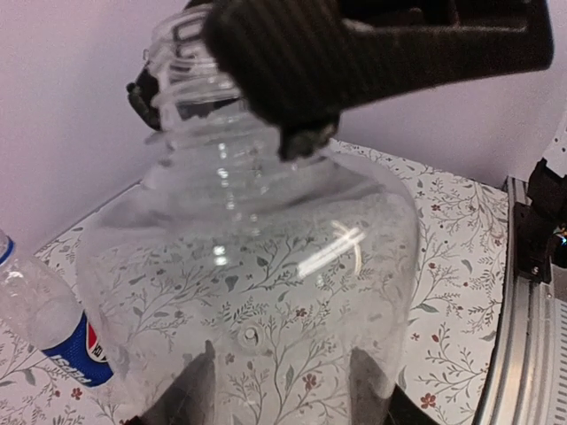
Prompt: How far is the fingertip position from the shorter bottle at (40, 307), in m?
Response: 0.180

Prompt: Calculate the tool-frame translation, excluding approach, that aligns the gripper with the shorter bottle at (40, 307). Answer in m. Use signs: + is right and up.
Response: -0.168, -0.043

